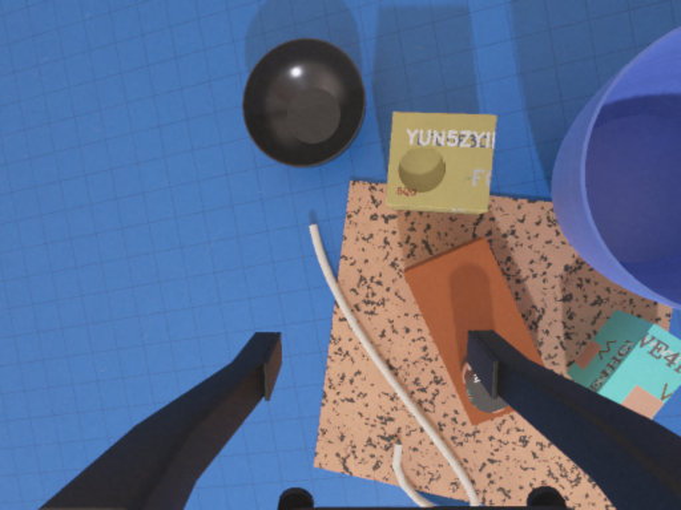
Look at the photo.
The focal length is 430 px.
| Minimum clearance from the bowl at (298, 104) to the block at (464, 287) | 10.3 cm |
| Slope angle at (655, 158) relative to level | 0° |
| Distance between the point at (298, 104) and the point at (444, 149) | 14.7 cm |
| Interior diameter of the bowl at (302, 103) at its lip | 9.6 cm |
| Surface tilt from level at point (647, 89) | 74° |
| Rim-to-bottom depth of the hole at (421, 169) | 0.9 cm |
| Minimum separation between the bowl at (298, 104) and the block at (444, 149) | 2.5 cm |
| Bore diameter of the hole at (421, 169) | 3.2 cm |
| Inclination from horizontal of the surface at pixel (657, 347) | 0° |
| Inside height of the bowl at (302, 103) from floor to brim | 3.6 cm |
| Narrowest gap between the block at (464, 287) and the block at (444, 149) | 1.7 cm |
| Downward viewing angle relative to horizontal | 79° |
